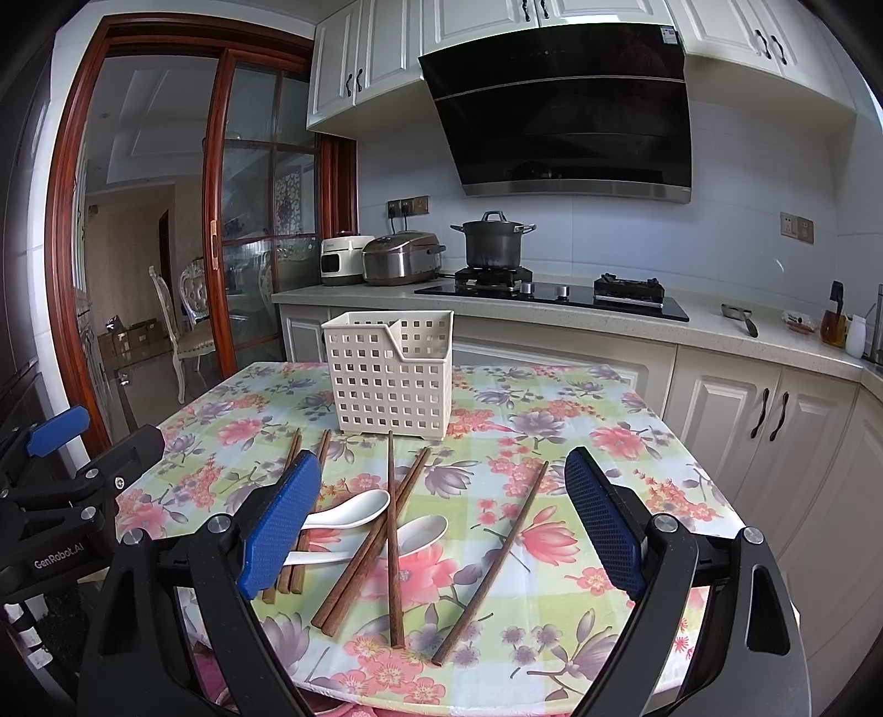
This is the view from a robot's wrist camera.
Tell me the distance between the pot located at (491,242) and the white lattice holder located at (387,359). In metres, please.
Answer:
The distance separating the pot located at (491,242) and the white lattice holder located at (387,359) is roughly 0.786 metres.
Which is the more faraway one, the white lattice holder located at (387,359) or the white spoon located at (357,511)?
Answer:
Of the pair the white lattice holder located at (387,359) and the white spoon located at (357,511), the one farther out is the white lattice holder.
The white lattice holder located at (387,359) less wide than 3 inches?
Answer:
No.
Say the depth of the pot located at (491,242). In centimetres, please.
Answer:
The distance between the lens and the pot located at (491,242) is 103.7 centimetres.
